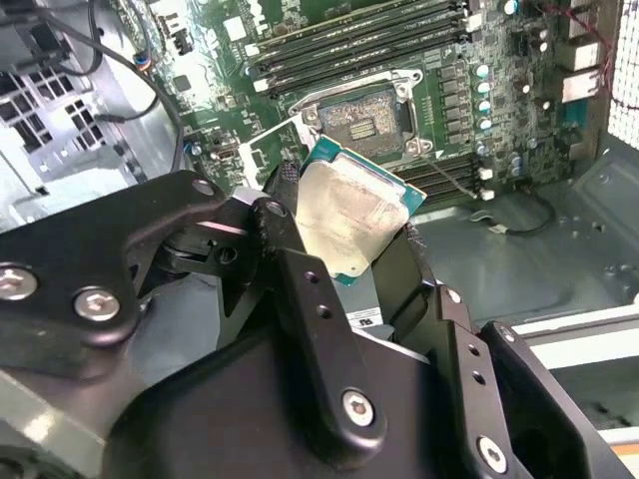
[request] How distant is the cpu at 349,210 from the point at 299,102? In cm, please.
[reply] 18.4 centimeters
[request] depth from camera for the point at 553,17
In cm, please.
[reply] 26.4 centimeters
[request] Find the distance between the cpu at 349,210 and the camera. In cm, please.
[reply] 14.3 centimeters
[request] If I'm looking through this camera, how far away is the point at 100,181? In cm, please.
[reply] 25.1 centimeters
